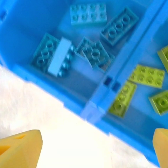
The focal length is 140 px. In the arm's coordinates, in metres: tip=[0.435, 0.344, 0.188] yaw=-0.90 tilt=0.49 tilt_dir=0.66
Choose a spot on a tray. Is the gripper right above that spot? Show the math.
Tray: at (90, 108)
Where the gripper would land: (96, 116)
Offset right in the image ≈ -0.007 m
Offset up in the image ≈ 0.008 m
Image right, in the arm's axes = (cos(yaw), sin(yaw)) = (cos(-0.90), sin(-0.90)) = (0.622, -0.783)
Image up, in the arm's axes = (-sin(yaw), cos(yaw)) = (0.783, 0.622)
Move = offset right × image right + offset up × image up = -0.007 × (0.622, -0.783) + 0.008 × (0.783, 0.622) = (0.002, 0.010) m
Goal = tip + move = (0.435, 0.344) + (0.002, 0.010) = (0.437, 0.354) m
Distance to move = √(0.002² + 0.010²) = 0.010 m
Lined up (within 0.02 m)? 0.010 < 0.02, so yes
